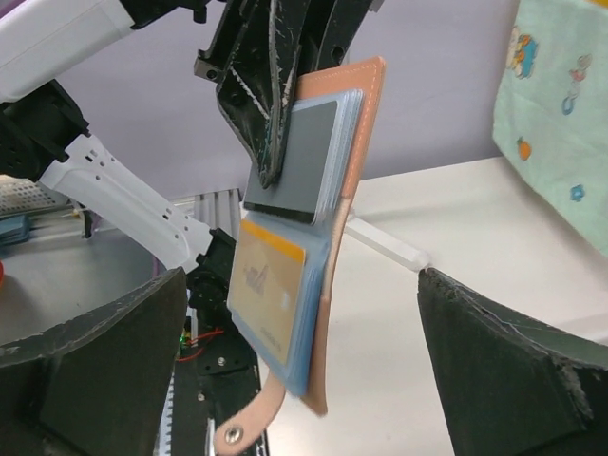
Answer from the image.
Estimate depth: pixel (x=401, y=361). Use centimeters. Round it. Approx. 56 centimeters
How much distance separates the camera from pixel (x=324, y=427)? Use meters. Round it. Approx. 0.50 meters
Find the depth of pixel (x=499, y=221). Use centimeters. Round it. Approx. 74 centimeters
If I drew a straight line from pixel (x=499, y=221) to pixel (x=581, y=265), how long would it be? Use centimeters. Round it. Approx. 15 centimeters
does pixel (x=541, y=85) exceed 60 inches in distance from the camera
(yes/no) No
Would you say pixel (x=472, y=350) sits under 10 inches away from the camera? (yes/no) Yes
